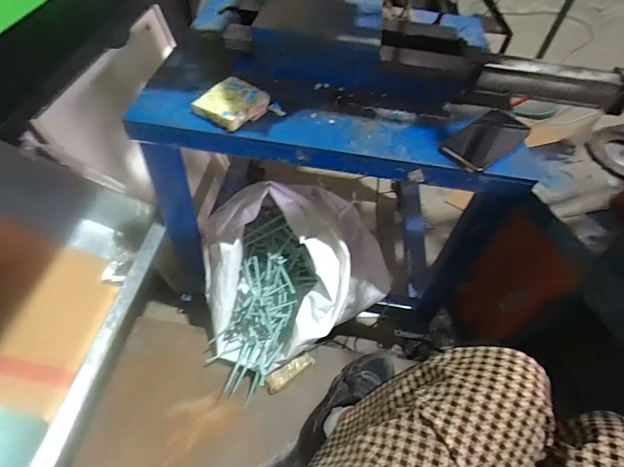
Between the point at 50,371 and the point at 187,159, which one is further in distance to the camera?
the point at 187,159

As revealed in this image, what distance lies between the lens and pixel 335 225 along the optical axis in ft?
2.648

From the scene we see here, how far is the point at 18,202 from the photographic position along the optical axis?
0.772m

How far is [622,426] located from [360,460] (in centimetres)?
27.2

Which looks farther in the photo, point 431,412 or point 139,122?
point 139,122

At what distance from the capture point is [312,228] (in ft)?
2.550

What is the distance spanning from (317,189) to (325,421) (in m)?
0.507

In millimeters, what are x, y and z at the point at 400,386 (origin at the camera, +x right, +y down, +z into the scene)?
(122, 210, 532)

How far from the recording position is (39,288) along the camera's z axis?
2.561 ft

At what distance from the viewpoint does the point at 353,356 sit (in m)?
0.977

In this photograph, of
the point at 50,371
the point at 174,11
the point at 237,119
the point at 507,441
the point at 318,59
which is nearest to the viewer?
the point at 507,441

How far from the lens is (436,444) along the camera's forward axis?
392 millimetres

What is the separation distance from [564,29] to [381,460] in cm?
259.1

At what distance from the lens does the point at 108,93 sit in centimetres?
89.1

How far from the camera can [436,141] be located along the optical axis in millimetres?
625

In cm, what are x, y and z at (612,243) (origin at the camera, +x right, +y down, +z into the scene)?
(48.1, 1.6, 62.0)

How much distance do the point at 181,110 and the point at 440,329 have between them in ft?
3.138

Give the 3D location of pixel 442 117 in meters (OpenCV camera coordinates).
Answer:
(0.228, -0.204, 0.677)

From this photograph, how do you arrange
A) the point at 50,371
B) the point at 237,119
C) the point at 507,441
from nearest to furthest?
the point at 507,441 → the point at 237,119 → the point at 50,371

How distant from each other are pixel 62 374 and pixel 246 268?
39.9cm

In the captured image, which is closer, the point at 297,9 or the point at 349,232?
the point at 297,9

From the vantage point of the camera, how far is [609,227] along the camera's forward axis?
2.162ft

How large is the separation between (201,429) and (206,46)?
773 mm
